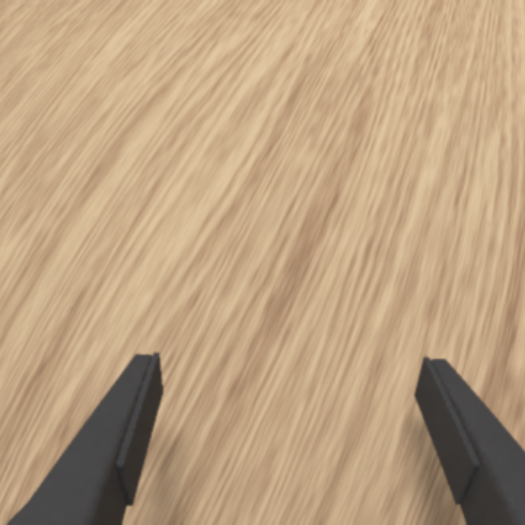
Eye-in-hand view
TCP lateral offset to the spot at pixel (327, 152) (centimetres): 1.9 to the right
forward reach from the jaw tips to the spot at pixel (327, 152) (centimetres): 9.4
